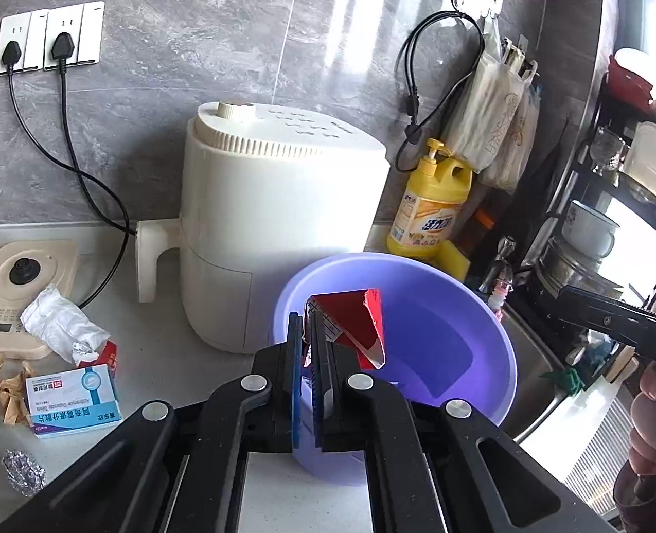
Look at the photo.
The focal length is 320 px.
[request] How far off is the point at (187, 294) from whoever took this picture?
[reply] 337 mm
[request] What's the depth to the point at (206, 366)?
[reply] 337 mm
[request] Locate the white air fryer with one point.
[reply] (272, 231)
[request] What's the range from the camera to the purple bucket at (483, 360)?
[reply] 249 mm
